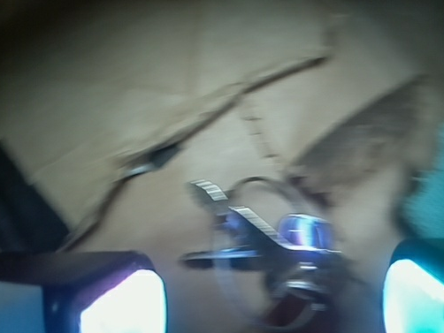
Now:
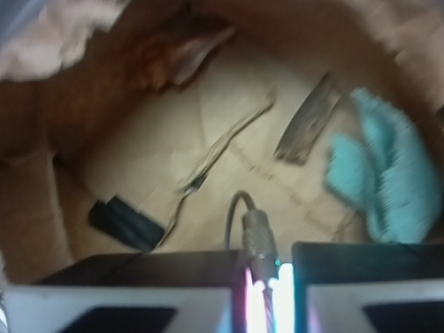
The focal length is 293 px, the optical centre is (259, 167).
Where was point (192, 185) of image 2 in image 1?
[149, 160]
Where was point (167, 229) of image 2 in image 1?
[77, 230]
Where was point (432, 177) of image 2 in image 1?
out of view
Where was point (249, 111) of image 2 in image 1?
[286, 57]
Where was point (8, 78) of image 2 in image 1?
out of view
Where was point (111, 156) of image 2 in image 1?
[18, 71]
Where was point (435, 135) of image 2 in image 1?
out of view
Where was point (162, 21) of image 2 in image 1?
out of view
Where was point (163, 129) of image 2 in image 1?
[124, 46]
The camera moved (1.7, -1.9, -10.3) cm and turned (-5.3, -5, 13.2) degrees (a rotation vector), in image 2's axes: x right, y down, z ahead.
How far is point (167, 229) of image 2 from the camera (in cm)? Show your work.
In image 1: (77, 230)
Lens distortion: too large to triangulate
Estimated depth: about 21.1 cm
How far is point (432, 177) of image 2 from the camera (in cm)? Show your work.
In image 1: out of view, so can't triangulate
Estimated depth: about 15.5 cm
